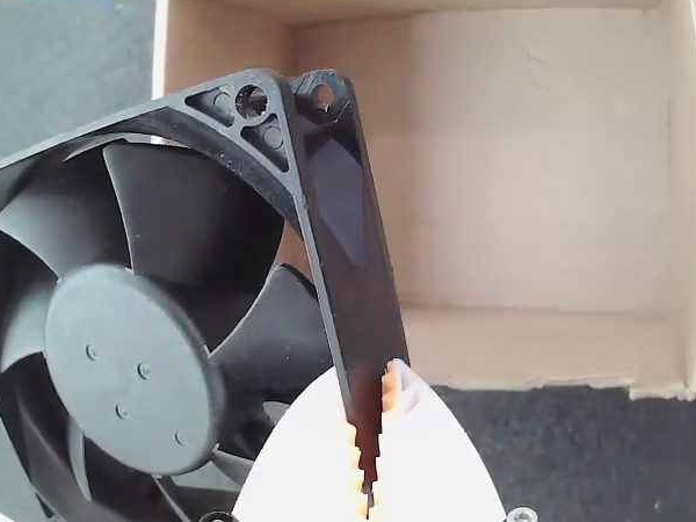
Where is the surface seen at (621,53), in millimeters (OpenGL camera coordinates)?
(106, 82, -217)

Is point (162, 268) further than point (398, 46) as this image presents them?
No

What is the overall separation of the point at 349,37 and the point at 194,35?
0.278 ft

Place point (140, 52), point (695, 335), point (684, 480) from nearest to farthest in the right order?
point (695, 335), point (684, 480), point (140, 52)

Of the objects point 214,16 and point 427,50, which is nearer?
point 214,16

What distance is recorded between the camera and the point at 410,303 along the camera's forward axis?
0.879 ft

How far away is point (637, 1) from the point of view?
200mm

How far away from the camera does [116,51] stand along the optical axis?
0.328 metres

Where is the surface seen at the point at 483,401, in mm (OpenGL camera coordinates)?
(57, -60, -261)

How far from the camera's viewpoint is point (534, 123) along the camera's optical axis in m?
0.237

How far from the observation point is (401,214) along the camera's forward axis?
0.265 m

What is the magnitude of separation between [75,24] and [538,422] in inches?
13.62

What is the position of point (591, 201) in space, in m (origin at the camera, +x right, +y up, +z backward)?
(0.093, 0.024, -0.231)

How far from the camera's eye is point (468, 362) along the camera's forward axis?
18.3cm

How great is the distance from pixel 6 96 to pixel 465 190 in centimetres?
33.1

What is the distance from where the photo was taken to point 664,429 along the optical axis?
0.749 ft

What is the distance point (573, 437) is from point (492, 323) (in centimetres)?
6.7

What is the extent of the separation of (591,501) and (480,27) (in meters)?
0.208

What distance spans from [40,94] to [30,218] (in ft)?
0.831

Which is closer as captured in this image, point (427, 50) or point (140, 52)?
point (427, 50)

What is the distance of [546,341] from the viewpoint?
0.202 m

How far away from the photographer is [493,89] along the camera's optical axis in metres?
0.242

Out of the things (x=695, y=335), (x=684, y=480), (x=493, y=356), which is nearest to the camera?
(x=695, y=335)
